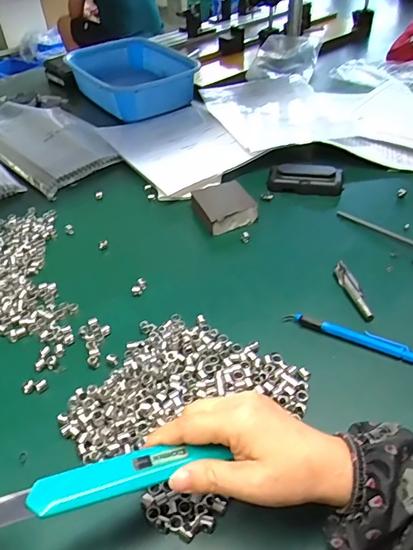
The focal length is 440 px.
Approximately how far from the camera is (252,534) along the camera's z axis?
0.318 metres

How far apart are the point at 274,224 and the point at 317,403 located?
0.240 metres

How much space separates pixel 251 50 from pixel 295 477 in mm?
1101

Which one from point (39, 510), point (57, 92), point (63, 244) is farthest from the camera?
point (57, 92)

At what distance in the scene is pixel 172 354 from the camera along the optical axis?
1.376 ft

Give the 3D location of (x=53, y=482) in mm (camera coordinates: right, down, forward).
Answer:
(-92, 124, 262)

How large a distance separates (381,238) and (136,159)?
42.6cm

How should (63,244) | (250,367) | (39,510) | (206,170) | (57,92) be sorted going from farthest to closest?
(57,92) → (206,170) → (63,244) → (250,367) → (39,510)

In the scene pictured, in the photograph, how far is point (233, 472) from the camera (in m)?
0.265

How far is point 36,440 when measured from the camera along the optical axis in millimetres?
378

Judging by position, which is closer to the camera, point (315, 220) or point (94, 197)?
point (315, 220)

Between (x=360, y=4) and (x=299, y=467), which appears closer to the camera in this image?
(x=299, y=467)

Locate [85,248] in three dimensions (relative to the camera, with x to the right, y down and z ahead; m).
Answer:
(-0.160, -0.035, 0.581)

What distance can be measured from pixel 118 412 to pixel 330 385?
223mm

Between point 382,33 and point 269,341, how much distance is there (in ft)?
5.883

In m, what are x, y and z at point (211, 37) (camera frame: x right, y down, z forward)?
(0.013, -0.627, 1.156)

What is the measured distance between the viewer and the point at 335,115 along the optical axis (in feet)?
3.220

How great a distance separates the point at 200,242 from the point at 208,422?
0.333 metres

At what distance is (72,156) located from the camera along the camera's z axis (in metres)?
0.734

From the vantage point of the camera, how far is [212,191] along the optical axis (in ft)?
1.974

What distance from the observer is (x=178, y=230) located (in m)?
0.595

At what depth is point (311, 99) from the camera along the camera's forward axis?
106.0cm

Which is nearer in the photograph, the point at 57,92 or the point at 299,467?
the point at 299,467
